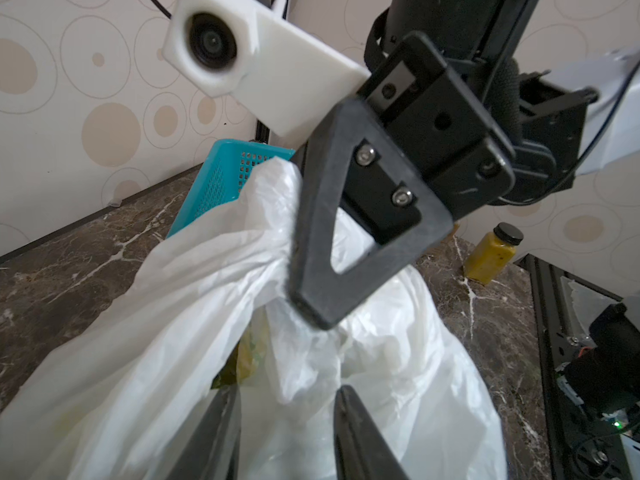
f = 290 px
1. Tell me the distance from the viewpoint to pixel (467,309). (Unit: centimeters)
53.3 cm.
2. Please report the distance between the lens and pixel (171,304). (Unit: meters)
0.081 m.
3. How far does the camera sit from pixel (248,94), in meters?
0.130 m.
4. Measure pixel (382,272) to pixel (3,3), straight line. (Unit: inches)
19.5 in.
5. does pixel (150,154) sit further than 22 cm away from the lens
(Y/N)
Y.
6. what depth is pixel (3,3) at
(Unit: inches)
11.1 in.
